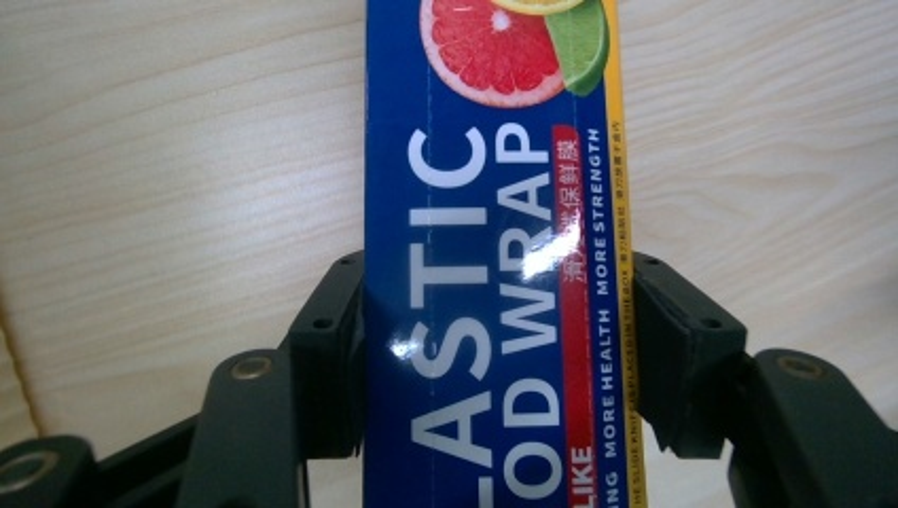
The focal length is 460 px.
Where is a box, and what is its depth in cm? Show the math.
Location: (503, 428)
Opposite edges: (367, 254), (630, 254)
Size in pixels = 630 - 367 = 263 px
Real size ~ 5.0 cm
Depth = focal length * real size / size in pixels = 460 * 5.0 / 263 = 8.7 cm
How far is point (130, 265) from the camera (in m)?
0.173
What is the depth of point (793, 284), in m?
0.240
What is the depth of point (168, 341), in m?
0.177
